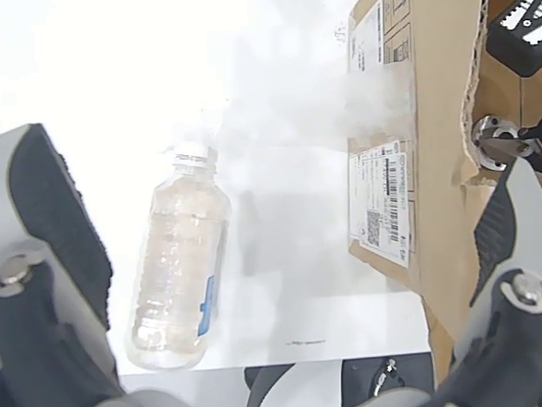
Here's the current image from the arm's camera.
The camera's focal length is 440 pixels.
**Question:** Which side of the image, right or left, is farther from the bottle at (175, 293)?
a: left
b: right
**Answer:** b

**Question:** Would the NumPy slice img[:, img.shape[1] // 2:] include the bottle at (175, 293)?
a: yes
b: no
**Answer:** b

